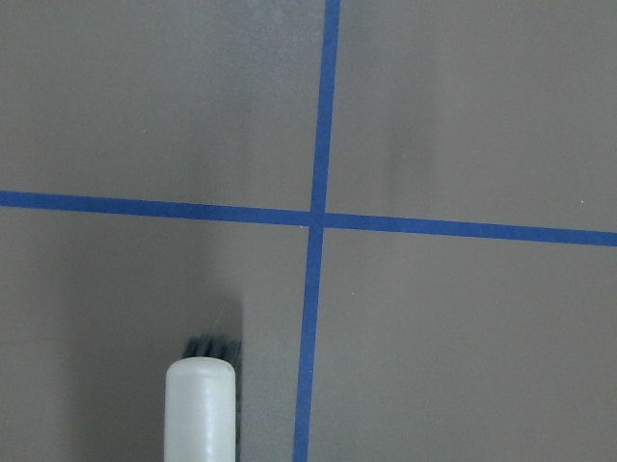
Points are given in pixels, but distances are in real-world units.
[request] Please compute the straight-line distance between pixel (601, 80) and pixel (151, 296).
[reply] 342 mm
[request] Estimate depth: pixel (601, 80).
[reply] 311 mm
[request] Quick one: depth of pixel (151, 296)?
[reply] 291 mm
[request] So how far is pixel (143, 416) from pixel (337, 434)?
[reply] 130 mm
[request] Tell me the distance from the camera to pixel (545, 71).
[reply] 307 mm
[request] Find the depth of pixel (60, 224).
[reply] 285 mm
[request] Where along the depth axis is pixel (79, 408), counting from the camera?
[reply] 289 mm
